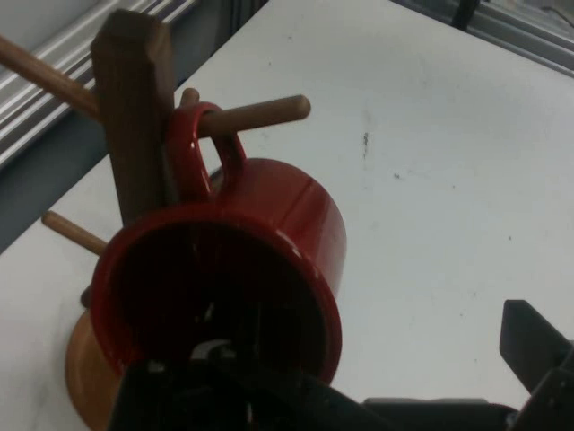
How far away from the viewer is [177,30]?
894 mm

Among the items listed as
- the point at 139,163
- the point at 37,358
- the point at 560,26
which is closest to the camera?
the point at 139,163

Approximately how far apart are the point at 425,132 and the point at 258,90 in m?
0.203

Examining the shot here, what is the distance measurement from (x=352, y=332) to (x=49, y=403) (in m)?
0.246

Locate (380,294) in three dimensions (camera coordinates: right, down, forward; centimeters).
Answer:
(8.6, 7.3, 50.3)

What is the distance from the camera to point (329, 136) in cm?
61.5

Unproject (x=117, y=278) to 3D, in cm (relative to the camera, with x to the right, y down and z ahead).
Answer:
(-6.5, 2.5, 20.9)

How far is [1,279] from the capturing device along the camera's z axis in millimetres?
458

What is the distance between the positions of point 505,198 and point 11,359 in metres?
0.499

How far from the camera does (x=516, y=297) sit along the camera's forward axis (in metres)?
0.522

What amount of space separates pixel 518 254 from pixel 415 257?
0.362ft

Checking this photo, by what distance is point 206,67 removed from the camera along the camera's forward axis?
654 mm

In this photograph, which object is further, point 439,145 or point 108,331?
point 439,145

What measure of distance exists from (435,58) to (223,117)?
58.5cm

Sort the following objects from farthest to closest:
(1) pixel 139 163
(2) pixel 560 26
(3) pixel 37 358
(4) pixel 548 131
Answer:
(2) pixel 560 26, (4) pixel 548 131, (3) pixel 37 358, (1) pixel 139 163

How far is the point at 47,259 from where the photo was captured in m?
0.475

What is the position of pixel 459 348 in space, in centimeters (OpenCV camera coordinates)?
(15.2, 11.8, 48.2)

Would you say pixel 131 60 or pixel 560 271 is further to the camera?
pixel 560 271

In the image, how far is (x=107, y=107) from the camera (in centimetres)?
20.7

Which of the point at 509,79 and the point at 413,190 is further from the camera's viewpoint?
the point at 509,79

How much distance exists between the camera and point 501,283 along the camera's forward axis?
0.530 m

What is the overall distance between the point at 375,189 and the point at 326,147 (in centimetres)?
7.4

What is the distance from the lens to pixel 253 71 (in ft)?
2.174
